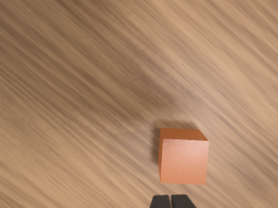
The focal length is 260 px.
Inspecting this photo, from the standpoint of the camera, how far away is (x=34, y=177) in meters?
0.19

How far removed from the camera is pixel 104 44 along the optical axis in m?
0.17

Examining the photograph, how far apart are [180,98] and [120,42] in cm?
5.6

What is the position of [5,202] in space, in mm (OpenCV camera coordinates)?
(-96, 71, 193)

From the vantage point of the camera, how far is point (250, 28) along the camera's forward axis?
17.1 cm

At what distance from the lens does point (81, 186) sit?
0.19 m

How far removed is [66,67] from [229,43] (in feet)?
0.37

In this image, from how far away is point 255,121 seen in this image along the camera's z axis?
0.592 feet

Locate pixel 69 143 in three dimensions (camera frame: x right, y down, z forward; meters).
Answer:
(-0.049, 0.028, 0.186)

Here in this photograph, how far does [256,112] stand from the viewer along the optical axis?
0.18 m

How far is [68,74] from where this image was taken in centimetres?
17.8

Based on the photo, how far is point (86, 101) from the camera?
181 mm

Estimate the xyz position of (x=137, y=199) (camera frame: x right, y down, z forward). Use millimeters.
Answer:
(-1, 69, 191)

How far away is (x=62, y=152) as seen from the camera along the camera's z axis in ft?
0.61
